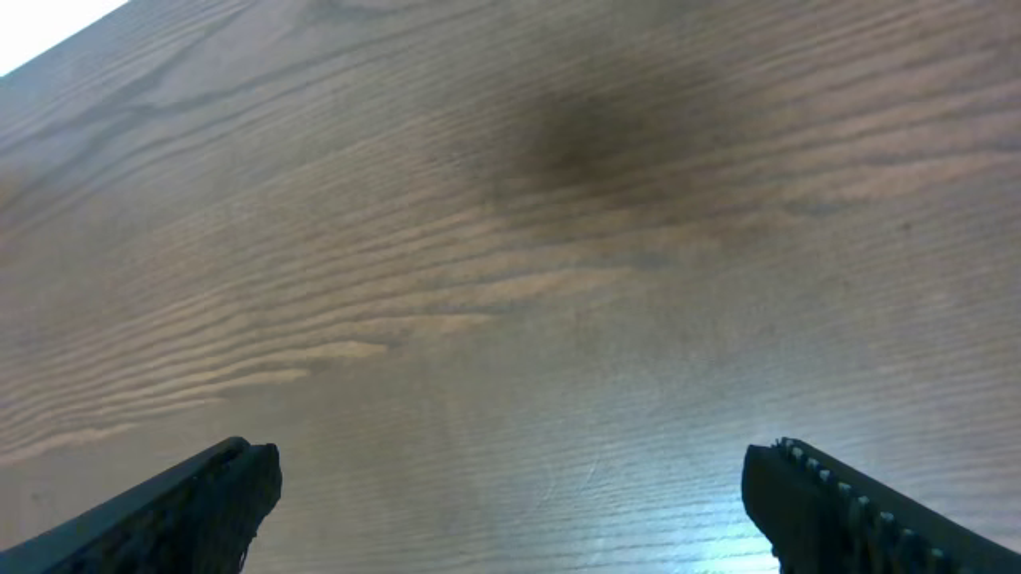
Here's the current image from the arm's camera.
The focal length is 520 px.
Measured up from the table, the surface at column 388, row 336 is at 0cm.
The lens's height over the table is 29cm.
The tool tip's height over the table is 19cm.
